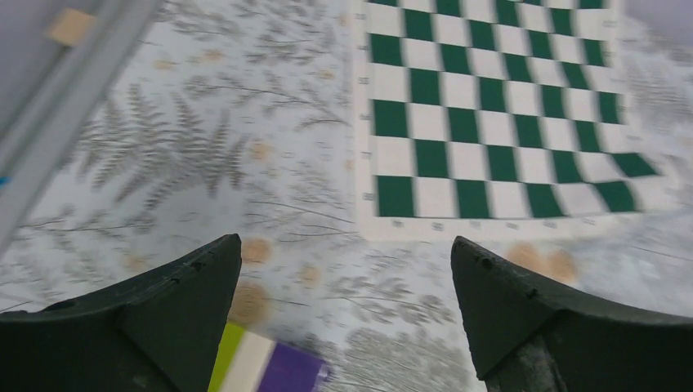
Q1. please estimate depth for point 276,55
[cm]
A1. 31.8

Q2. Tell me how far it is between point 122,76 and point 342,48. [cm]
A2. 19.0

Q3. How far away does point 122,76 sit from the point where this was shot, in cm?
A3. 28.1

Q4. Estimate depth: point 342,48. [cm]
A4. 33.5

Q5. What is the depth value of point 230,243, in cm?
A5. 13.7

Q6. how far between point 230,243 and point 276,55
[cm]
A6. 23.4

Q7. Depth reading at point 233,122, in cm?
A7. 29.1

